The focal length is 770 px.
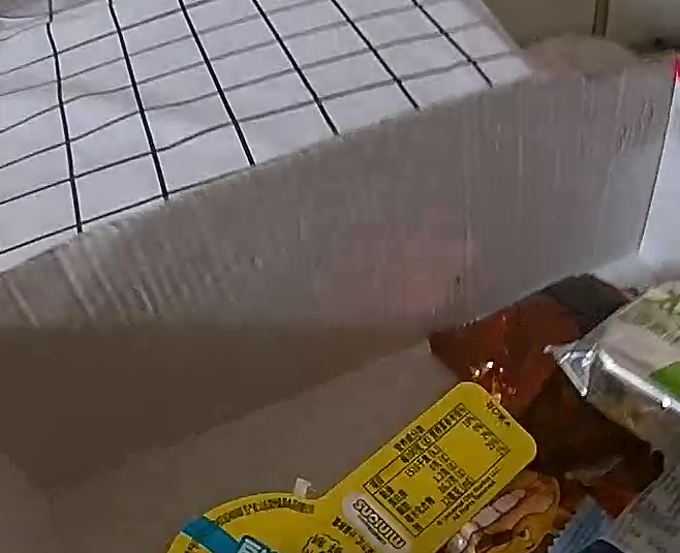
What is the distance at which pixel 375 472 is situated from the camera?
155 millimetres

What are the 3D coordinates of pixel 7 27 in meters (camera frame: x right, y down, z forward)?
(-0.246, -0.202, 0.539)

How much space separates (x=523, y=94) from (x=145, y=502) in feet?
0.65

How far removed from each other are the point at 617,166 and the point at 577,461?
0.12 meters

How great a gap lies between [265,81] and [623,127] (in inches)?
9.28

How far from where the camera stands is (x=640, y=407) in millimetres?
181

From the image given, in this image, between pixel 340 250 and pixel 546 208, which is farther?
pixel 546 208

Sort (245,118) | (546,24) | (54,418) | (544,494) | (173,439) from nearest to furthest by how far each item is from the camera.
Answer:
(544,494) < (54,418) < (173,439) < (245,118) < (546,24)

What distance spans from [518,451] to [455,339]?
0.14 m

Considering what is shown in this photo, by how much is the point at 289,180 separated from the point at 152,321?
6.4 cm

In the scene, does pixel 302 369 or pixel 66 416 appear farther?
pixel 302 369

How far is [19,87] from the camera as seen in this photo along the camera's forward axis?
1.583ft

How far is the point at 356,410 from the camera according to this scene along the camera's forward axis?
0.29 metres

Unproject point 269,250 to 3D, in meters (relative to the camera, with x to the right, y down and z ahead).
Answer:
(-0.022, -0.008, 0.247)

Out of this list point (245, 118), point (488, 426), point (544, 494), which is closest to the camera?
point (488, 426)

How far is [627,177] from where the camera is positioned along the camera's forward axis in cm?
29.2

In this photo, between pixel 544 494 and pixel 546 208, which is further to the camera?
pixel 546 208

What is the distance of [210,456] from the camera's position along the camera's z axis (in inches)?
11.24

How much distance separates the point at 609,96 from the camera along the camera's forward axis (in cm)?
25.7

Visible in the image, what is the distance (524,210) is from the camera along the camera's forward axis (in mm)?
283

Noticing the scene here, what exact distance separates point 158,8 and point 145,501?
376 millimetres

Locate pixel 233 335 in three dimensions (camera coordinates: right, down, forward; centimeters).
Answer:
(-3.7, 2.0, 26.5)

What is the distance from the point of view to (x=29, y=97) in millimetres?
470
